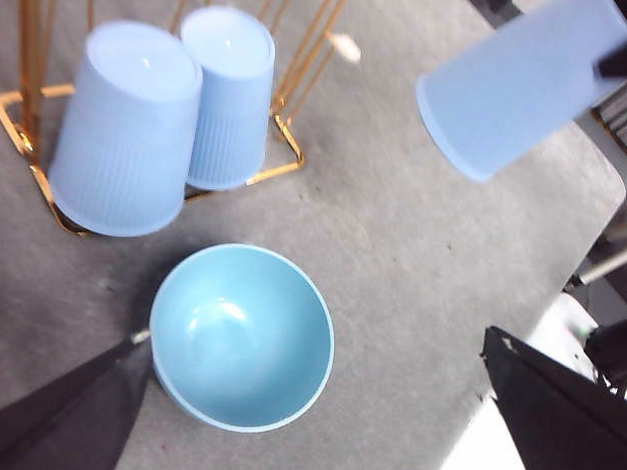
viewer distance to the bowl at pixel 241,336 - 13.2 in.
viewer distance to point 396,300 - 17.1 in.
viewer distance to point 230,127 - 11.9 in.
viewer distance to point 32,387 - 10.7 in.
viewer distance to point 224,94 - 11.0 in.
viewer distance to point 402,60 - 26.3 in.
